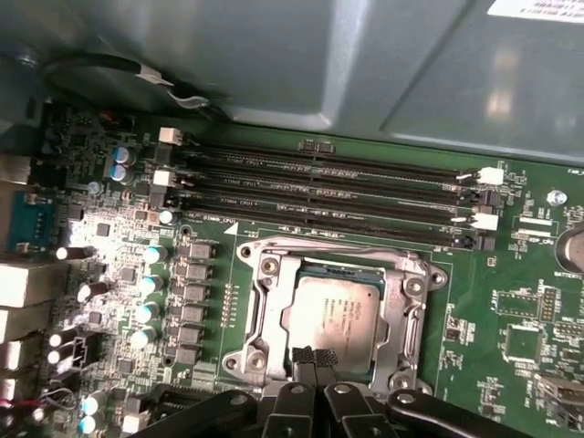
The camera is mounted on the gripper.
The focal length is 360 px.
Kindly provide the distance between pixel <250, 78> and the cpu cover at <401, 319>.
0.126 m

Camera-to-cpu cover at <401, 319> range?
0.170 m

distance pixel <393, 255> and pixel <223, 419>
0.111 m

